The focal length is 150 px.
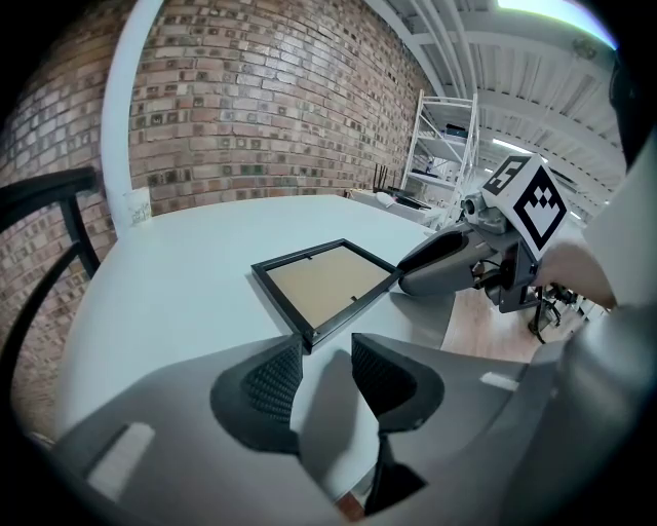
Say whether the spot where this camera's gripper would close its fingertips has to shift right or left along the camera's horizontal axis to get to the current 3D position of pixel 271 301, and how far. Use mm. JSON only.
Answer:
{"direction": "left", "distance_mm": 63}

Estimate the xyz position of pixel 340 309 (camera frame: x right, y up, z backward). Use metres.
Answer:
(0.009, -0.043, -0.133)

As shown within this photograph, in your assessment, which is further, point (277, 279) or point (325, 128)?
point (325, 128)

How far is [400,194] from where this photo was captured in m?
1.18

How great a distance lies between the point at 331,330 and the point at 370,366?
4.0 centimetres

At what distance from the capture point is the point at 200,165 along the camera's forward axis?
0.47 metres

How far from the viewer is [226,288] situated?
0.466 feet

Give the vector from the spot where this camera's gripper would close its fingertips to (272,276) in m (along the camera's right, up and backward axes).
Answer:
(-0.068, 0.037, -0.047)

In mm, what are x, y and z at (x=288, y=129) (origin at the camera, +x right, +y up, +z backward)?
(-210, 674, -642)

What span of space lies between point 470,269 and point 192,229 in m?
0.43

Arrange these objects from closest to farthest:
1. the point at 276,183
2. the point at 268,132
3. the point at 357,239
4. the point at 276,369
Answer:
the point at 276,369, the point at 357,239, the point at 268,132, the point at 276,183

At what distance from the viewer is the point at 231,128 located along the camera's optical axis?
47.7cm

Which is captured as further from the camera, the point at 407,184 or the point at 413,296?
the point at 407,184

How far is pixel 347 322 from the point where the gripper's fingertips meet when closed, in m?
0.02

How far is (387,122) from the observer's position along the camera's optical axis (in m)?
1.05

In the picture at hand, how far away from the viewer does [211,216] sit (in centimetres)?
31.6

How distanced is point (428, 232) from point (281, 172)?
0.75m

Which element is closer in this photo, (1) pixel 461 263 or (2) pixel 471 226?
(1) pixel 461 263

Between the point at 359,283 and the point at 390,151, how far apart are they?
162.4 cm

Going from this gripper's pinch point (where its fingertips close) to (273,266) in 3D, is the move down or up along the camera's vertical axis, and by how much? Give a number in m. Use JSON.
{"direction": "up", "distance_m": 0.047}

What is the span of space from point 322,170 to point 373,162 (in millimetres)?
560

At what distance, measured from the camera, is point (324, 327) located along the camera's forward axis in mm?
109

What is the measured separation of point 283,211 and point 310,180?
2.006 feet

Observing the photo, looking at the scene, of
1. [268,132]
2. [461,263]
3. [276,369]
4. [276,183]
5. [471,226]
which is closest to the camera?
[276,369]

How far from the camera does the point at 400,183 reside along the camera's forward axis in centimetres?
164.6

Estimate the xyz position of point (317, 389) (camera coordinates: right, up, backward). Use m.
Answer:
(-0.008, -0.081, -0.081)

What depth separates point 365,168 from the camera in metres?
1.16
